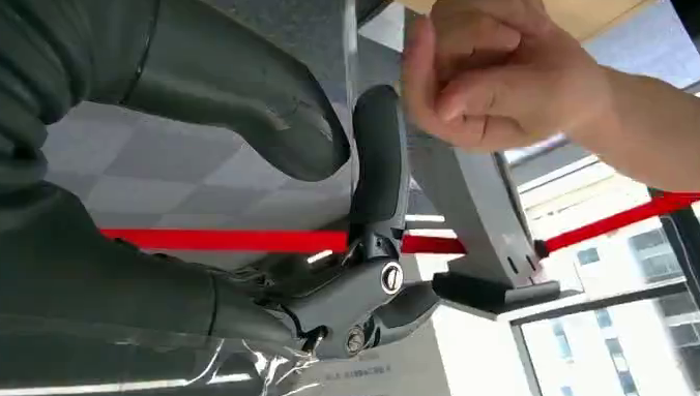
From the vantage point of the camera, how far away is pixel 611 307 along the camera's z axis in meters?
2.995

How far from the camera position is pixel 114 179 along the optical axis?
2269mm

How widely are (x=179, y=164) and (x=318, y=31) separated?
1128mm

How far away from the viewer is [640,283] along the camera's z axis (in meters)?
2.881

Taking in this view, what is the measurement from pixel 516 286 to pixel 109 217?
2.485 meters

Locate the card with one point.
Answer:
[350,87]

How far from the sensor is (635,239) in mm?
2925

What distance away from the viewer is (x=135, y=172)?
2248 mm

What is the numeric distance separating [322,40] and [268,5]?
26.0 cm

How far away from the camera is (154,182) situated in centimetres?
239.8

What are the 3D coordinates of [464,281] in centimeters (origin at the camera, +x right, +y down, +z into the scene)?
(30.0, 22.0, 118.0)

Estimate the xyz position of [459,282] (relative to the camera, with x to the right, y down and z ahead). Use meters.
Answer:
(0.286, 0.222, 1.178)

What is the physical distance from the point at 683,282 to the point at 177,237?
3.059 meters

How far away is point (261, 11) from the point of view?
139.2 centimetres

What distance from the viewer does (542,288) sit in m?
1.179
